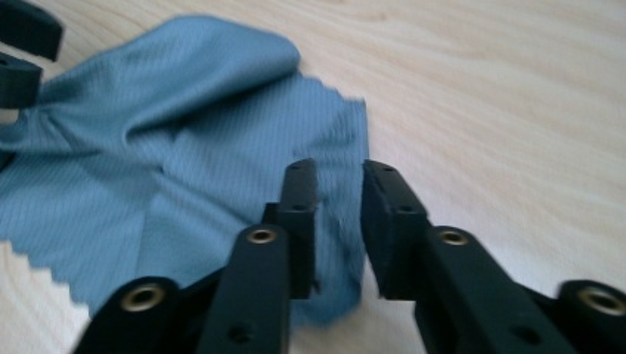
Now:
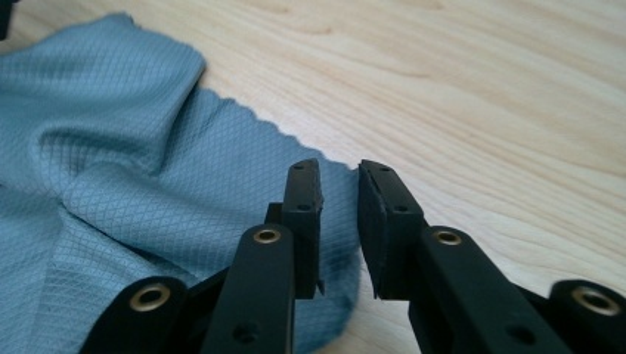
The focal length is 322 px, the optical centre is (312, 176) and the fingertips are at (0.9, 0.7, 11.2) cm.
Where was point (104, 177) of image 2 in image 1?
[189, 144]
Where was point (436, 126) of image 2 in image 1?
[493, 102]
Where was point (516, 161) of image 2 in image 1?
[578, 135]
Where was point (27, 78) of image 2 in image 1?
[124, 71]
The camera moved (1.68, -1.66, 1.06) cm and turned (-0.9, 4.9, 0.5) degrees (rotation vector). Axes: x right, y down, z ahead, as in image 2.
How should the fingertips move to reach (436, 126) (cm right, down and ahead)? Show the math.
In image 1: (493, 102)
Lens distortion: small
With the camera's turn undone = (493, 102) rotated by (0.9, -4.9, -0.5) degrees = (458, 99)
Shift in y = 99 − 126 = -27 px
Pixels from centre = 99 − 176 = -77 px
Depth = (focal length × move down − pixels from centre × move ahead) ÷ shift = (322 × (-1.66) − (-77) × 1.06) ÷ (-27) = (-534.52 − (-81.62)) ÷ (-27) = -452.9 ÷ (-27) = 16.8 cm
Right of the camera = (x − centre x) × depth ÷ focal length = (436 − 312) × 16.8 ÷ 322 = 6.5 cm
Down from the camera = (y − centre y) × depth ÷ focal length = (126 − 176) × 16.8 ÷ 322 = -2.6 cm
Offset = (right, down, depth) − fingertips = (6.5, -2.6, 16.8) − (0.9, 0.7, 11.2) = (5.6, -3.3, 5.6) cm
Between the fingers? no
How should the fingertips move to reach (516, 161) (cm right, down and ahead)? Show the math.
In image 1: (578, 135)
Lens distortion: small
With the camera's turn undone = (578, 135) rotated by (0.9, -4.9, -0.5) degrees = (535, 131)
Shift in y = 131 − 161 = -30 px
Pixels from centre = 131 − 176 = -45 px
Depth = (focal length × move down − pixels from centre × move ahead) ÷ shift = (322 × (-1.66) − (-45) × 1.06) ÷ (-30) = (-534.52 − (-47.7)) ÷ (-30) = -486.82 ÷ (-30) = 16.2 cm
Right of the camera = (x − centre x) × depth ÷ focal length = (516 − 312) × 16.2 ÷ 322 = 10.3 cm
Down from the camera = (y − centre y) × depth ÷ focal length = (161 − 176) × 16.2 ÷ 322 = -0.8 cm
Offset = (right, down, depth) − fingertips = (10.3, -0.8, 16.2) − (0.9, 0.7, 11.2) = (9.4, -1.5, 5.0) cm
Between the fingers? no
